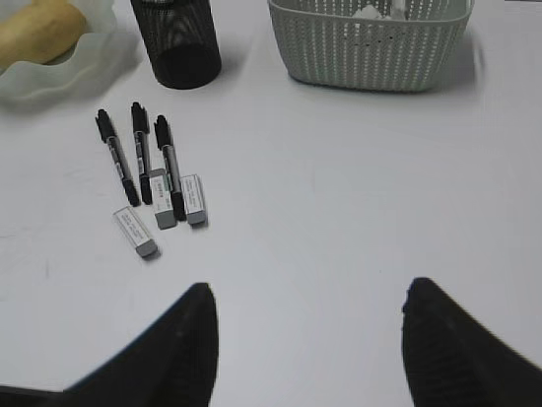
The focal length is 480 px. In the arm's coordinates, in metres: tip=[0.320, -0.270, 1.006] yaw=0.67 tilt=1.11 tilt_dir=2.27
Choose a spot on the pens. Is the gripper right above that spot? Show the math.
Pens: pixel (141, 159)
Going straight down, the gripper lands: below the picture
Gap right in the picture ≈ -0.167 m
Gap up in the picture ≈ 0.277 m
Picture right, in the arm's axes = (cos(yaw), sin(yaw)) = (cos(0.67), sin(0.67)) = (0.784, 0.621)
Picture up, in the arm's axes = (-sin(yaw), cos(yaw)) = (-0.621, 0.784)
Move = gap right × picture right + gap up × picture up = -0.167 × (0.784, 0.621) + 0.277 × (-0.621, 0.784) = (-0.303, 0.113) m
Goal = tip + move = (0.320, -0.270) + (-0.303, 0.113) = (0.017, -0.157) m
Length of the move = √((-0.303)² + 0.113²) = 0.323 m
Lined up (within 0.02 m)? 0.323 ≥ 0.02, so no
